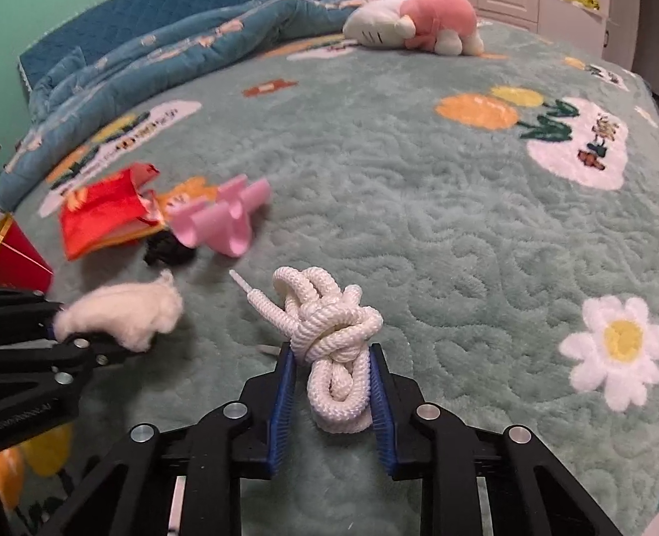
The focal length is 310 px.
(1) Can you tell how far the spot at (440, 186) is from the camera? Report lengths in meters. Leave out the unit.
Solution: 0.195
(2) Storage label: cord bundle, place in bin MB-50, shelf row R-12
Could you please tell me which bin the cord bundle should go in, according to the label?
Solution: Bin MB-50
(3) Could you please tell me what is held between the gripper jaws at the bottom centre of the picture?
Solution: A bundled white cord
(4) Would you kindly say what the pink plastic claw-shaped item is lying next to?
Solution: The pink plastic item is next to a red and orange packet on the bedspread.
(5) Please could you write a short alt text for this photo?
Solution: A black robotic gripper works above a green quilted bedspread with flower designs and a few small items scattered on it.
